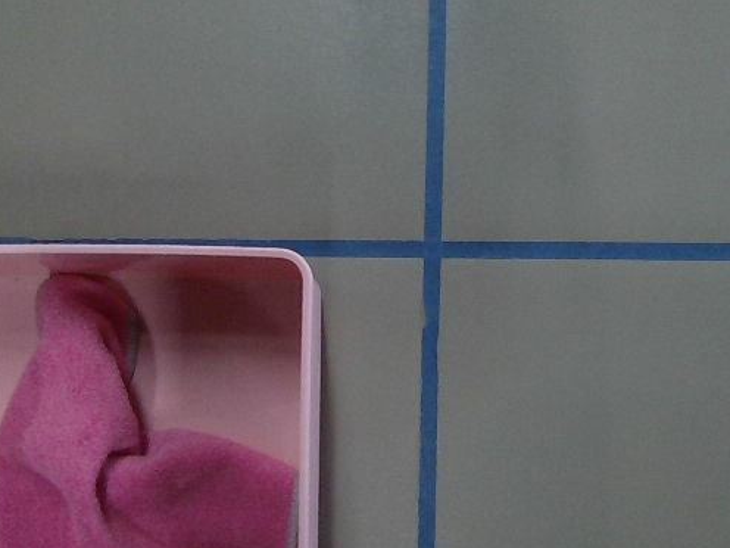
**Say the depth of pixel <227, 161>.**
approx. 41.3 cm

**Any idea how far pixel <645, 405> is from pixel <111, 97>?**
approx. 37.0 cm

**Along the viewing direction, how far away is pixel <118, 130>?**
approx. 41.6 cm

**Say the depth of pixel <111, 97>.**
approx. 41.7 cm

